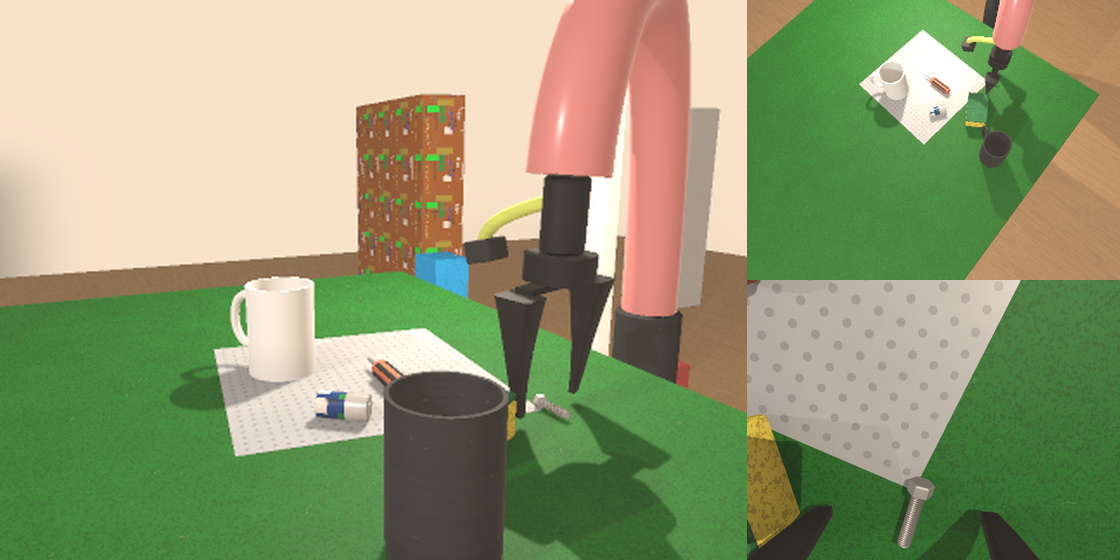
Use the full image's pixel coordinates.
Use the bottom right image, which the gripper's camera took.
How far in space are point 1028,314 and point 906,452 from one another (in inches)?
3.77

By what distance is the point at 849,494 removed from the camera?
0.492 ft

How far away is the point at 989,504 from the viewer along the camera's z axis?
0.501ft

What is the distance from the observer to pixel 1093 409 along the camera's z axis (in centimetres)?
14.0

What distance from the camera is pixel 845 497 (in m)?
0.150

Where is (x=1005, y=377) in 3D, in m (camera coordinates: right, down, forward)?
(0.038, -0.023, 0.135)

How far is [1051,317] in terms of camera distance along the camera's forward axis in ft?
0.419

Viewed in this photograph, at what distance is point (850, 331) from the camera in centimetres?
12.8

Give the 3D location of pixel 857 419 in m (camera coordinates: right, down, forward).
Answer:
(-0.041, 0.000, 0.139)

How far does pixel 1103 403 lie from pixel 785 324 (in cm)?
17.0

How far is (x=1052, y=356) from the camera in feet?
0.435

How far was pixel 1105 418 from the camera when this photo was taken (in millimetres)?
141

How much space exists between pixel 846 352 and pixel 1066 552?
175 millimetres

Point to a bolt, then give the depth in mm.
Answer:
(919,495), 136 mm

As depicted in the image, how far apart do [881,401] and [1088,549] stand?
15.5cm
